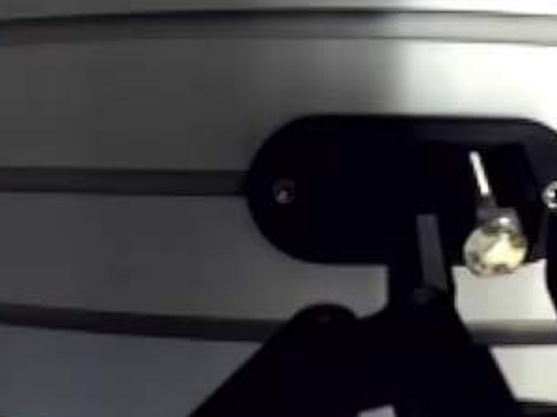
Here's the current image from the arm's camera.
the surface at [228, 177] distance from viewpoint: 9 inches.
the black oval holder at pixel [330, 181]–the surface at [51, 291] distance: 4 inches.
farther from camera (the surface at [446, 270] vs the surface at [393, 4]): The surface at [393, 4].
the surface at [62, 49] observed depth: 9 inches.
